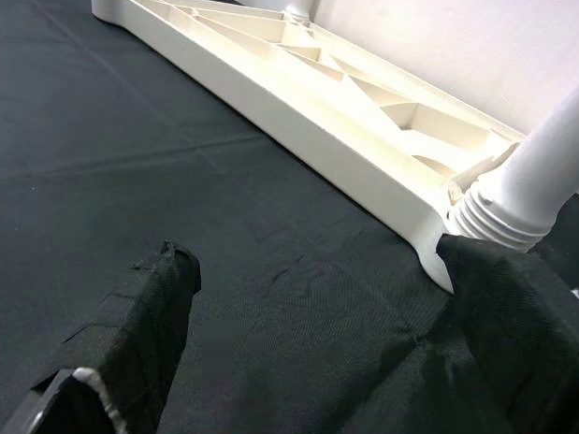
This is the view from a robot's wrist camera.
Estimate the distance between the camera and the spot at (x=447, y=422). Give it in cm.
17.2

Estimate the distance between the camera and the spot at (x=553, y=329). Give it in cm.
6.2

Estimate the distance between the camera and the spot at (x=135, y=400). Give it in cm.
6.9

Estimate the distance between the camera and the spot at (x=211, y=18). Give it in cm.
53.1

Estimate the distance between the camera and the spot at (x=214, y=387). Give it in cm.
15.4

